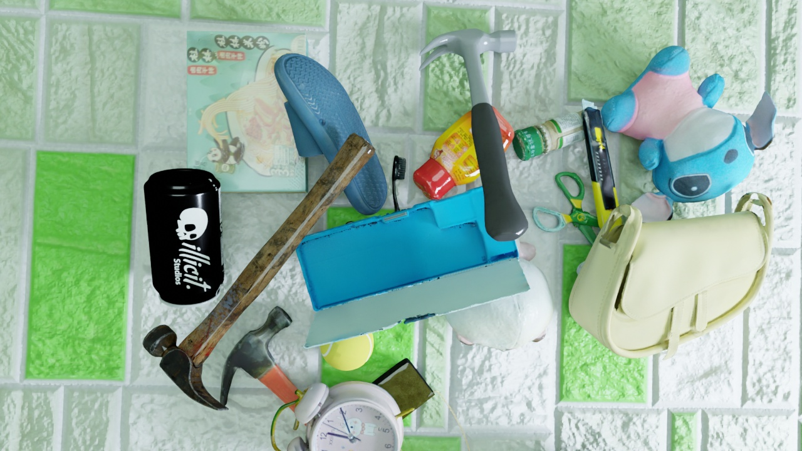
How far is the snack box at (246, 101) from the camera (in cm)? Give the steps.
Edges: (244, 32), (244, 192)
Actual span ≈ 19.6 cm
Span in pixels = 192 - 32 = 160 px
Focal length ≈ 570 px
Distance = focal length * actual span / span in pixels = 570 * 19.6 / 160 = 69.8 cm
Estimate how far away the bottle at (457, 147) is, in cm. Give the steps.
Edges: (500, 114), (422, 192)
Actual span ≈ 13.9 cm
Span in pixels = sqrt((500 - 422)^2 + (192 - 114)^2) = 110 px
Distance = focal length * actual span / span in pixels = 570 * 13.9 / 110 = 72.0 cm
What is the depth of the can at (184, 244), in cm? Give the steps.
Edges: (180, 168), (186, 305)
Actual span ≈ 15.7 cm
Span in pixels = sqrt((186 - 180)^2 + (305 - 168)^2) = 137 px
Distance = focal length * actual span / span in pixels = 570 * 15.7 / 137 = 65.3 cm
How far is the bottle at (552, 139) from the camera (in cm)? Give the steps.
Edges: (513, 147), (582, 125)
Actual span ≈ 9.3 cm
Span in pixels = sqrt((582 - 513)^2 + (147 - 125)^2) = 72 px
Distance = focal length * actual span / span in pixels = 570 * 9.3 / 72 = 73.6 cm
